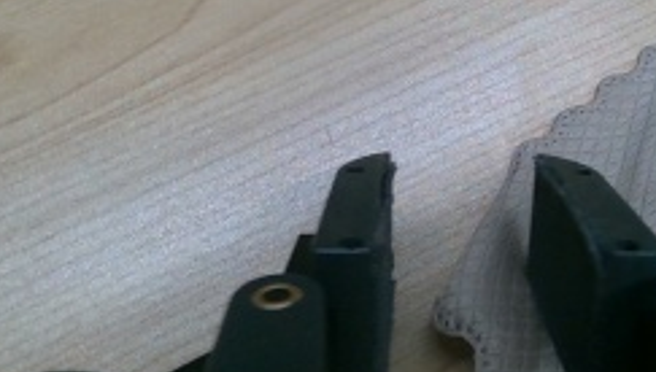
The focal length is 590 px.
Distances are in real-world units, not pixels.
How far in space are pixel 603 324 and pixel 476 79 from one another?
0.225ft

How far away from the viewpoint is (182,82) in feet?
0.408

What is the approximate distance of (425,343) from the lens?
4.13 inches

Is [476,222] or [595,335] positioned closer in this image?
[595,335]

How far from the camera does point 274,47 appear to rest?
4.99 inches

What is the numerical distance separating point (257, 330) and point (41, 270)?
64mm

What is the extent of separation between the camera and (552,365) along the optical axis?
0.088m

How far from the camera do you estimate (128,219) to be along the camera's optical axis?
0.115 m

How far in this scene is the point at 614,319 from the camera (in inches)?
2.59

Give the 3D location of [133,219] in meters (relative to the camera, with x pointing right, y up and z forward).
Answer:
(-0.036, -0.006, 0.115)

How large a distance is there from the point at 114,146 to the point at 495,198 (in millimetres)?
75

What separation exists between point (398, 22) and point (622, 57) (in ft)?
0.167

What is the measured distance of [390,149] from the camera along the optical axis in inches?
4.63

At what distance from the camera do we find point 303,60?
0.125 metres

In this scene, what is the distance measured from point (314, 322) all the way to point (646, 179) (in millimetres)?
69

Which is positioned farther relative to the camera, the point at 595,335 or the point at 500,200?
the point at 500,200

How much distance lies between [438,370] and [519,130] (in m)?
0.051

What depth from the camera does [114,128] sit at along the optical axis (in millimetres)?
121

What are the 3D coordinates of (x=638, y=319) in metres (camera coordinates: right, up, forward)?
(0.037, -0.016, 0.065)

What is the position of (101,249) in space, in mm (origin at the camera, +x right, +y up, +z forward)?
(-41, -11, 113)
